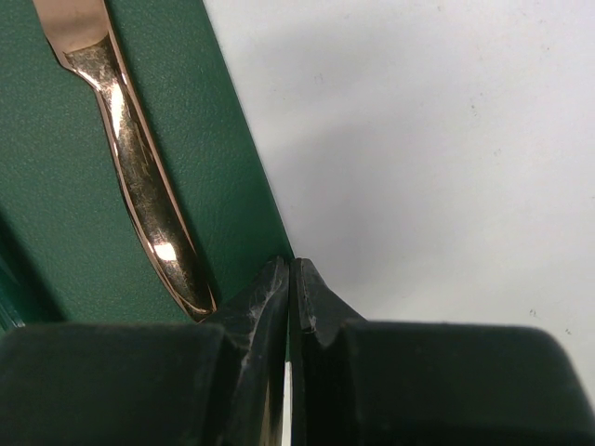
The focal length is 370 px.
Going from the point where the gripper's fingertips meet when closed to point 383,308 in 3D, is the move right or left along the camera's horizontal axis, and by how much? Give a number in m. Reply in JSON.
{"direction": "right", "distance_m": 0.043}

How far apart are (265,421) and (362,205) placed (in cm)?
9.5

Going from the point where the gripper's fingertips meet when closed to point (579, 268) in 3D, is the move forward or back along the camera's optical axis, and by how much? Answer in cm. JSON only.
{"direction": "forward", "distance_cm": 3.1}

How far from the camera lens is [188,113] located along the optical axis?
0.12 m

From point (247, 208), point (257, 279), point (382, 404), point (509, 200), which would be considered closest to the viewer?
point (382, 404)

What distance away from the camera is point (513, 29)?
5.37 inches

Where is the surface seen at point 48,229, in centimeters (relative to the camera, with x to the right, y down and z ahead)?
(-8.7, 0.3, 12.8)

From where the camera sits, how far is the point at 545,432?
0.03 meters

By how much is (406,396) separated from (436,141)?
133 mm

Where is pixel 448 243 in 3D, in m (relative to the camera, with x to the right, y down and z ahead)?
(0.068, 0.010, 0.161)

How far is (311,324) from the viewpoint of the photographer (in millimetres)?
78

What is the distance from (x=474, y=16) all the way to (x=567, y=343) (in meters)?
0.18

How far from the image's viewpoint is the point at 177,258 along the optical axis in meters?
0.13

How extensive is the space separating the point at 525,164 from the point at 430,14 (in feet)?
0.25

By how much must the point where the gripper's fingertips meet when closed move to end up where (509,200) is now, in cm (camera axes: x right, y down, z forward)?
(9.7, -2.7, 1.0)

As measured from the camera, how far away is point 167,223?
13.0 centimetres

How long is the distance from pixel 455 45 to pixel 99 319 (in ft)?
0.56

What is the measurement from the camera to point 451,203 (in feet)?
0.51

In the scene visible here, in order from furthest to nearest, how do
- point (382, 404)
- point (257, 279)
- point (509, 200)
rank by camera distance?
point (509, 200) → point (257, 279) → point (382, 404)

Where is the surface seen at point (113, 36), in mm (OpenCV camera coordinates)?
(-55, -56, 109)

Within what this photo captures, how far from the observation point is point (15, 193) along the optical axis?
122 mm

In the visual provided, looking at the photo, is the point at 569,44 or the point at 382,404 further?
the point at 569,44

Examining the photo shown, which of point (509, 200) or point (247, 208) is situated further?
point (509, 200)

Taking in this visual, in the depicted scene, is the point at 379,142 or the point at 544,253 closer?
the point at 379,142

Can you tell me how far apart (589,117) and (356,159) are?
105 mm

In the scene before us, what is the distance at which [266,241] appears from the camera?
5.69 inches

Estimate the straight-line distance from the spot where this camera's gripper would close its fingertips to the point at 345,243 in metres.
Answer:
0.03
